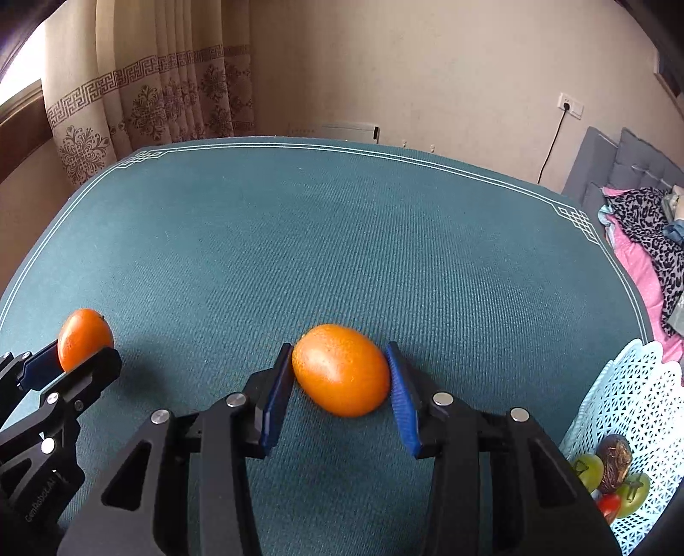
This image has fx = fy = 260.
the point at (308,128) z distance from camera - 110 centimetres.
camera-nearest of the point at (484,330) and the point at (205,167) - The point at (484,330).
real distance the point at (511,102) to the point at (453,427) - 137 centimetres.
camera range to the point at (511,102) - 80 centimetres.
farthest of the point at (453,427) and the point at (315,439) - The point at (315,439).
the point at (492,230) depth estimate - 20 centimetres.
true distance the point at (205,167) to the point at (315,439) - 29 centimetres.
